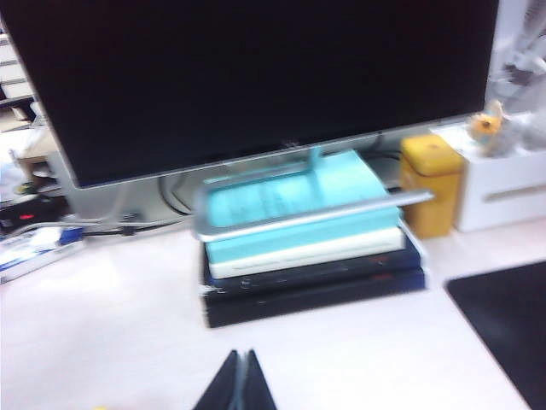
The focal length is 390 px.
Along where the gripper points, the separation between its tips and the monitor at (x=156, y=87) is 37 centimetres.
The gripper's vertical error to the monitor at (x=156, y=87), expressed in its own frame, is 3 centimetres down.
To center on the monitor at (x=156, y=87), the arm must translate left.
